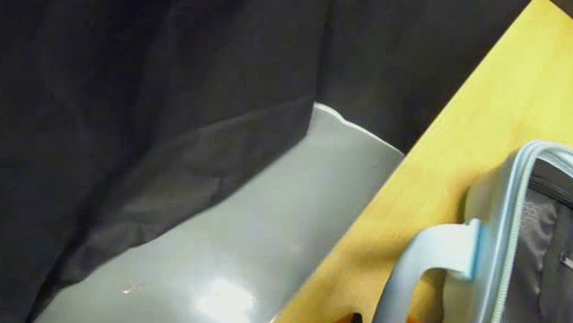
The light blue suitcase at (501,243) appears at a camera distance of 13.5 cm.
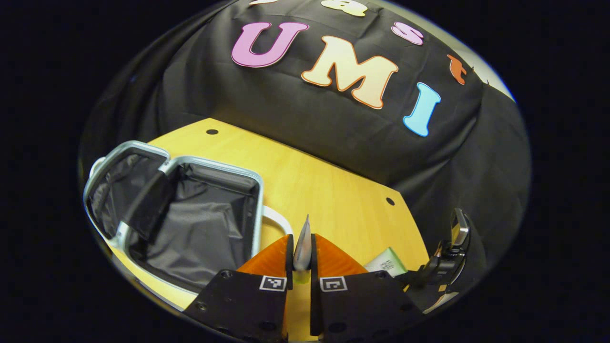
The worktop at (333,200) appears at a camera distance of 47.1 cm.
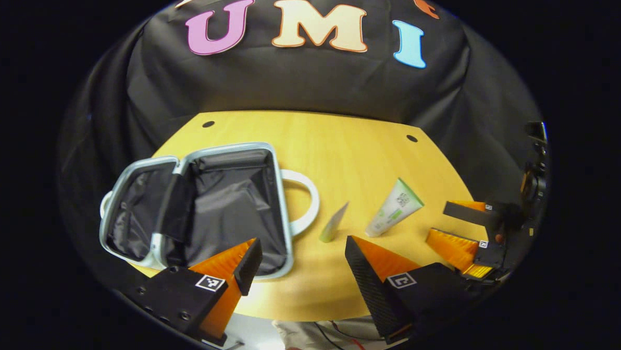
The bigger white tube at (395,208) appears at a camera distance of 22.7 cm.
